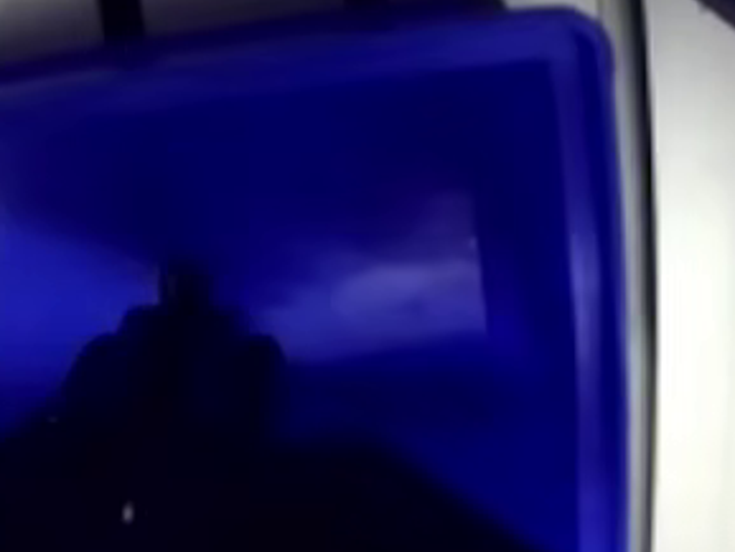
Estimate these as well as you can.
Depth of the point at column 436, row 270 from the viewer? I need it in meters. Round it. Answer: That's 0.20 meters.
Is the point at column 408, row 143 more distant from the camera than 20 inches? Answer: No.
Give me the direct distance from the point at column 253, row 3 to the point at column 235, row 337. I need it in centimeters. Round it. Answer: My estimate is 7 centimeters.
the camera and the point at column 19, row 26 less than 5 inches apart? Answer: No.
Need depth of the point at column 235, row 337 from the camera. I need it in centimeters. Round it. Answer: I'd estimate 17 centimeters.
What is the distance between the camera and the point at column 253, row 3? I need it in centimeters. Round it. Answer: It's about 19 centimeters away.
